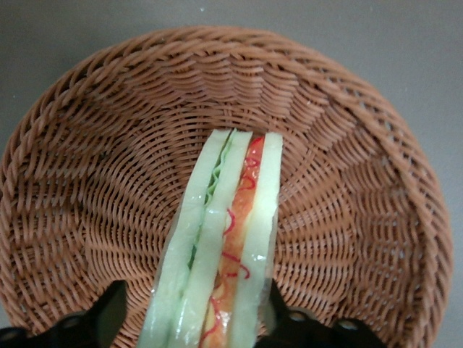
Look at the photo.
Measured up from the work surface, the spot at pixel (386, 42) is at 0 mm.
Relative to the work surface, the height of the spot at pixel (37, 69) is 0 mm.
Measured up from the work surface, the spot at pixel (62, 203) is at 23 mm.
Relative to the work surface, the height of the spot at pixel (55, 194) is 29 mm.
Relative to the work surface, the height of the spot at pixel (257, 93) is 30 mm.
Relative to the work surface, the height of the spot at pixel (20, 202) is 47 mm.
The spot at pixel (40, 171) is 42 mm above the work surface.
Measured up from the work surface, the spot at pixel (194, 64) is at 45 mm.
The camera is 215 mm above the work surface.
